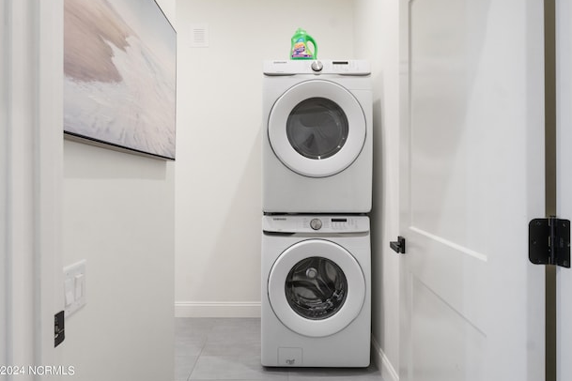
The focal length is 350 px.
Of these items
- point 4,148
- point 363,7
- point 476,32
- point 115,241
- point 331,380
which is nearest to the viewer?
point 4,148

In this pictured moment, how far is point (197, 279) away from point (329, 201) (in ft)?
4.63

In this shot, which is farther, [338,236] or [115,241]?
[338,236]

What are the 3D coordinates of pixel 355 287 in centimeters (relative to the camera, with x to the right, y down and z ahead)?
(38, 53, 191)

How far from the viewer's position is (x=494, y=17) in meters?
0.73

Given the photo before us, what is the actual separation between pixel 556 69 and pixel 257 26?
250 centimetres

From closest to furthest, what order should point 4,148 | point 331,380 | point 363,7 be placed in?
point 4,148 < point 331,380 < point 363,7

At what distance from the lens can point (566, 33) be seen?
0.62m

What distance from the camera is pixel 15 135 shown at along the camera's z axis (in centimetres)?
46

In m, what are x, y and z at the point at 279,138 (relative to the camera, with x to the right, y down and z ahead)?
(-0.04, -0.29, 1.93)

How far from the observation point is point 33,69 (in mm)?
479

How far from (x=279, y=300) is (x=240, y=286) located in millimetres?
945

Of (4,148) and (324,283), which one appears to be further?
(324,283)

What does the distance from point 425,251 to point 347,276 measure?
0.90 meters

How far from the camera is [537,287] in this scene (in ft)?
2.15

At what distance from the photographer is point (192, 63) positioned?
2769 mm

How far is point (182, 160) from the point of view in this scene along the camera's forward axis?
2783 mm

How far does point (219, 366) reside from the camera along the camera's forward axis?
2.02m

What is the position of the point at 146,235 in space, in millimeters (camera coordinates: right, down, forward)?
(-521, 167, 1318)

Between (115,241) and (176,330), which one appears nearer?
(115,241)

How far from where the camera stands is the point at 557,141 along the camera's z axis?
640 millimetres

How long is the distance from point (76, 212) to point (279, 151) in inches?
47.2

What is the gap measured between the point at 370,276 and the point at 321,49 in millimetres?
1810
